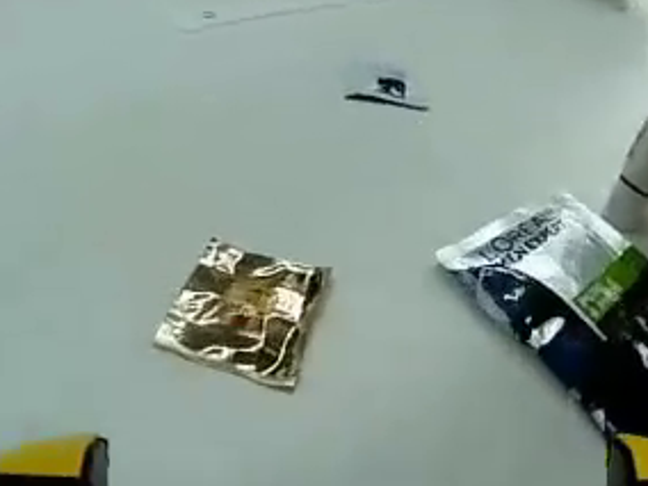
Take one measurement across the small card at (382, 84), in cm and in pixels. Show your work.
Real size ≈ 6.1 cm
Endpoints: (346, 78), (423, 91)
Size in the image = √((423 - 346)² + (91 - 78)²) = 78 px
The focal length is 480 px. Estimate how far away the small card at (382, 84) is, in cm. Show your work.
Distance = focal length · real size / size in the image = 480 · 6.1 / 78 = 37.5 cm
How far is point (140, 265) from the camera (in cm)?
21.8
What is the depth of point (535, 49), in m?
0.483
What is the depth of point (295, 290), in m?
0.221
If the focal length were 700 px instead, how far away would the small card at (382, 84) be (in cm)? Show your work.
Distance = focal length · real size / size in the image = 700 · 6.1 / 78 = 54.7 cm
